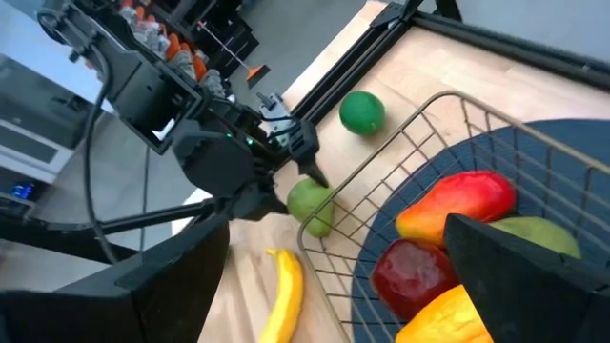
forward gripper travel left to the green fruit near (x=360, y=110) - 37.4 centimetres.
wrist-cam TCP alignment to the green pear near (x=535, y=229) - 17.7 centimetres right / 7.5 centimetres down.
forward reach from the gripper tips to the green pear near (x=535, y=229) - 12.2 centimetres.
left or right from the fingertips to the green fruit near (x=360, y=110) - Right.
